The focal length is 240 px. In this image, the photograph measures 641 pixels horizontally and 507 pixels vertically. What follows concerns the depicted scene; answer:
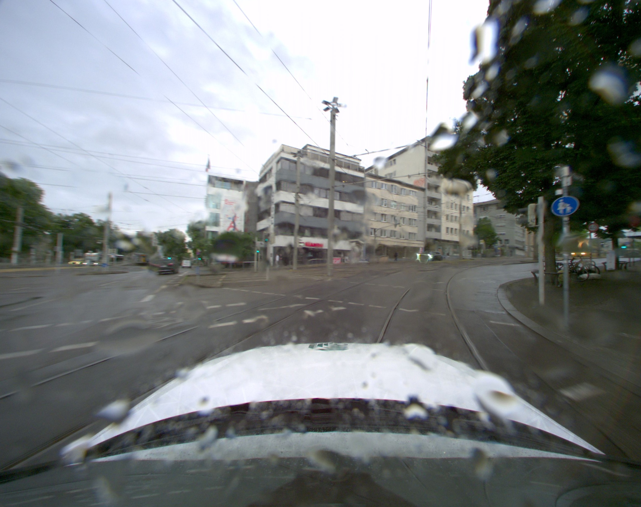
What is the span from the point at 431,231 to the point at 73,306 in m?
51.4

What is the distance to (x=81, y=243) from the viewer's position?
69.4 m

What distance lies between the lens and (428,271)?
58.3 ft

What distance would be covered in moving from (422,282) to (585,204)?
835 cm

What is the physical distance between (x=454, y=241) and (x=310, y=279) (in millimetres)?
50261

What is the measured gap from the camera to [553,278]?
10186 millimetres

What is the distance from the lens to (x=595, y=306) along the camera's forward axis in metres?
6.32

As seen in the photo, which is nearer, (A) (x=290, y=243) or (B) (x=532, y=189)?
(B) (x=532, y=189)

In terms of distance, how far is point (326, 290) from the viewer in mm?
9653

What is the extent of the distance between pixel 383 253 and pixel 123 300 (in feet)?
131

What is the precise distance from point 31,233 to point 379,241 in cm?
8356

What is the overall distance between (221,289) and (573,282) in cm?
1510

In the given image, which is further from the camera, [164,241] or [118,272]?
[164,241]

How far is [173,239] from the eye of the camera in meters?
72.0

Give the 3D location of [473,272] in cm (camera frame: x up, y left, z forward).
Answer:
(-140, -1016, 1639)

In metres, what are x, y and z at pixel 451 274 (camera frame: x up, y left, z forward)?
(-1.44, -8.38, 15.82)

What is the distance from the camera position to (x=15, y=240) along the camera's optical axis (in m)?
57.2

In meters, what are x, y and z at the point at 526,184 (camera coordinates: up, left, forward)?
(3.15, -9.55, 11.35)

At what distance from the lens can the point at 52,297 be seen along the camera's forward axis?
9.71 meters

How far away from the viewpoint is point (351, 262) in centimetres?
3575

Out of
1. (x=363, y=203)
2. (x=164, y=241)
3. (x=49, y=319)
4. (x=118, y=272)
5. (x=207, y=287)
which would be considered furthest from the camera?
(x=164, y=241)

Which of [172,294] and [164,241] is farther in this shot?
[164,241]

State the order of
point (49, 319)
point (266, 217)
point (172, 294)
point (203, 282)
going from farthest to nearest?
point (266, 217)
point (203, 282)
point (172, 294)
point (49, 319)
